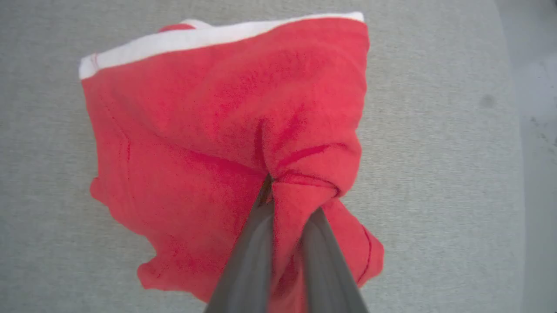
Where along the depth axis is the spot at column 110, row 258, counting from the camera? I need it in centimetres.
approx. 13.9 cm
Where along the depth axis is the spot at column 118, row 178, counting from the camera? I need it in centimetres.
approx. 12.9 cm
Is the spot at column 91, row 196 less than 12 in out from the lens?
yes
